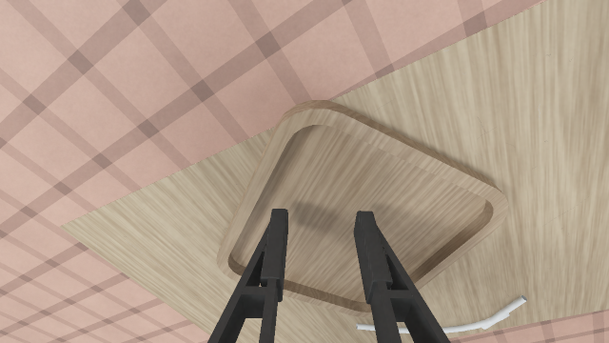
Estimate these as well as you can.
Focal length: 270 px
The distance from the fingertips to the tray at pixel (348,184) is 1 inch.
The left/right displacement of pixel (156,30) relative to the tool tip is 3 inches to the left.
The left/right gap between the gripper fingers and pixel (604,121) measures 5 inches to the right.
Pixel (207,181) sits 3 inches from the gripper's fingertips.
